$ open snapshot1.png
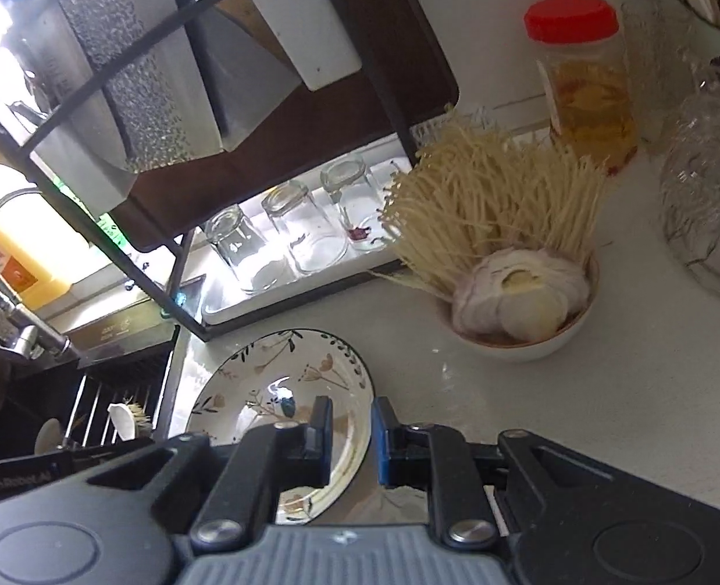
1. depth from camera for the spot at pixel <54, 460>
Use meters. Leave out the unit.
0.150
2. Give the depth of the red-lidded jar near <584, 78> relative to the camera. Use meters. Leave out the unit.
0.324
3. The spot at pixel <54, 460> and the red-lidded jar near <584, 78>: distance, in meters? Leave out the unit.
0.477
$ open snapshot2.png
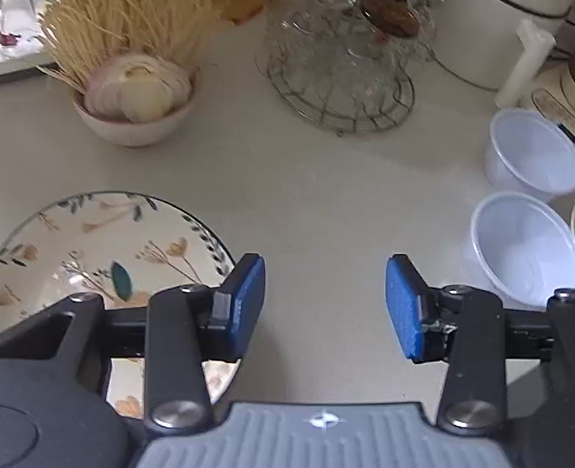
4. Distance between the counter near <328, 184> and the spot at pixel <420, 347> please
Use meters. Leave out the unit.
0.370
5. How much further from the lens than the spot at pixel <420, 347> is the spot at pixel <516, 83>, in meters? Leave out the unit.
0.408
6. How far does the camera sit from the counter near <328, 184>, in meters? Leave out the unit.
0.468
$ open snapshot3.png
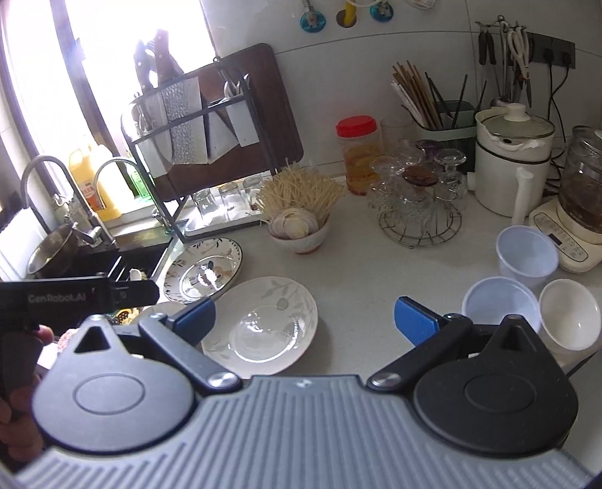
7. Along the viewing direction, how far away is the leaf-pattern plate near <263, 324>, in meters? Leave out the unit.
0.422
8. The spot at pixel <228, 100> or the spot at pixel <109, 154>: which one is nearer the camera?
spot at pixel <228, 100>
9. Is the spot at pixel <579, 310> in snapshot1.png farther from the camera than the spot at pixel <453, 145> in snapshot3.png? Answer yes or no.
No.
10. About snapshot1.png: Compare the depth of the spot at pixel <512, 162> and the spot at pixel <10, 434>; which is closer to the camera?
spot at pixel <512, 162>
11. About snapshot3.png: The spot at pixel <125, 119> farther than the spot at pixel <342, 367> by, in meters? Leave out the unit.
0.136
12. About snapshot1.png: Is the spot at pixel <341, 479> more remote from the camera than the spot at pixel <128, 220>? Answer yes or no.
No.
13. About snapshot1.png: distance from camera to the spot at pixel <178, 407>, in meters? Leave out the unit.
0.422
